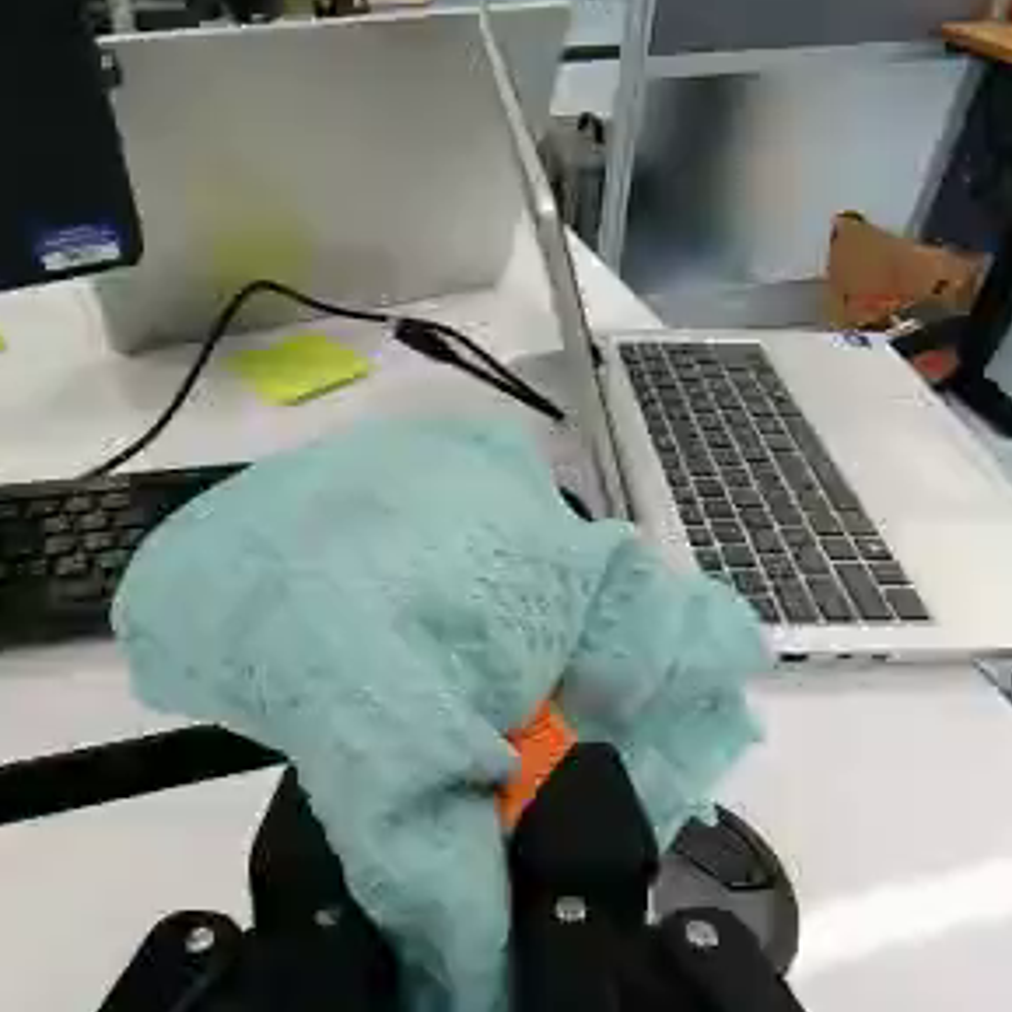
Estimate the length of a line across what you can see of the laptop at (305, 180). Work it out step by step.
Real size: about 18.0 cm
Opposite edges: (293, 21), (314, 293)
Size in the image = sqrt((314 - 293)^2 + (293 - 21)^2) = 273 px
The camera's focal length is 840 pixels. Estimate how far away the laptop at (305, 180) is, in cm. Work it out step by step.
Distance from the camera = focal length * real size / size in the image = 840 * 18.0 / 273 = 55.4 cm
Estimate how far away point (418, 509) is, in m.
0.123
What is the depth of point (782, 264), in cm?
221.1
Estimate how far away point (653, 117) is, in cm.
189.1
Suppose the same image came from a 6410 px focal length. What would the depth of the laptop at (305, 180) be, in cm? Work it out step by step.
Distance from the camera = focal length * real size / size in the image = 6410 * 18.0 / 273 = 422.6 cm
